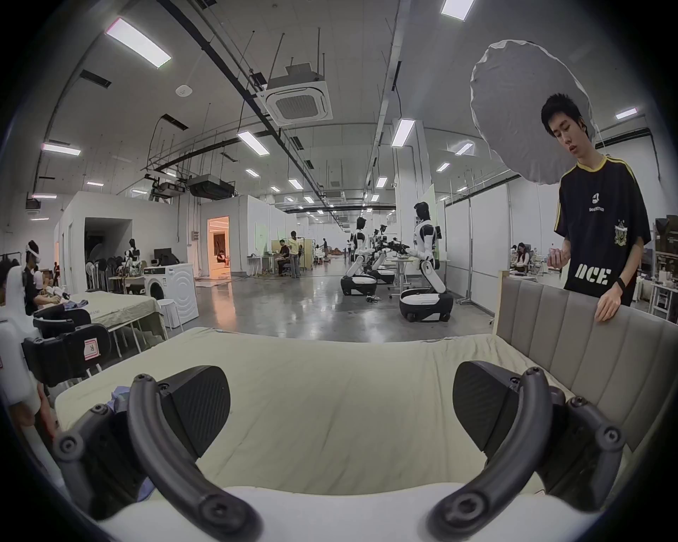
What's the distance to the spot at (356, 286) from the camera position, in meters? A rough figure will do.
3.90 m
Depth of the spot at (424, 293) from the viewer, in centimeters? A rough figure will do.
256 cm
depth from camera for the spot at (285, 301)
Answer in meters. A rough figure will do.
3.74 m
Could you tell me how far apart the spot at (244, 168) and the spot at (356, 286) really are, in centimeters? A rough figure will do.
793 cm
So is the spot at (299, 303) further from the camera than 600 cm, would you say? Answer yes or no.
no
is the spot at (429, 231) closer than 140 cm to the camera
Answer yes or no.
no
